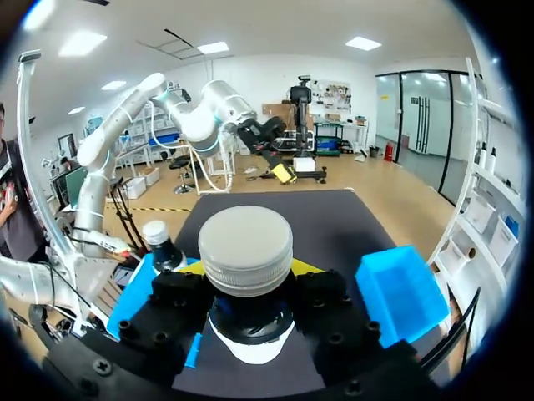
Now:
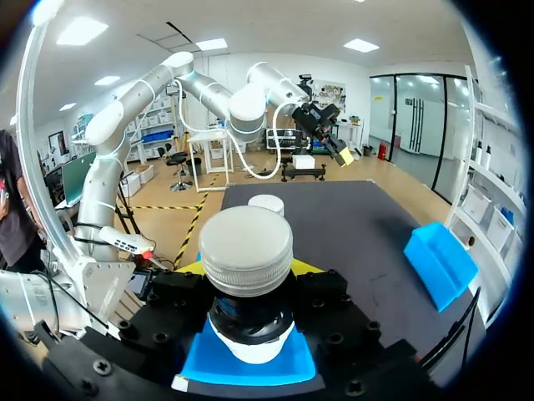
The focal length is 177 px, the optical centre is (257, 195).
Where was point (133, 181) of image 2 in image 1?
[139, 184]
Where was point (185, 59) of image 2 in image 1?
[158, 80]
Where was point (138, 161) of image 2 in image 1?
[145, 164]
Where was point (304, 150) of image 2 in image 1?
[305, 153]
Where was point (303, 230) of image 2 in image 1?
hidden
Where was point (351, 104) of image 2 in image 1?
[357, 103]
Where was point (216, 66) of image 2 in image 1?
[220, 68]
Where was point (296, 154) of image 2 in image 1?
[297, 156]
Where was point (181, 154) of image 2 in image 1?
[184, 158]
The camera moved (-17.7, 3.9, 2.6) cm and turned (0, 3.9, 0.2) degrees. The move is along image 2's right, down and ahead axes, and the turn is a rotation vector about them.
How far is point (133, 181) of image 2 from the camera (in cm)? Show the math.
Same point in image 1: (139, 184)
Lens distortion: too large to triangulate
Depth ≈ 234.2 cm
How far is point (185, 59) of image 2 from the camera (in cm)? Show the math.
Same point in image 1: (158, 80)
Lens distortion: too large to triangulate
Depth ≈ 45.9 cm
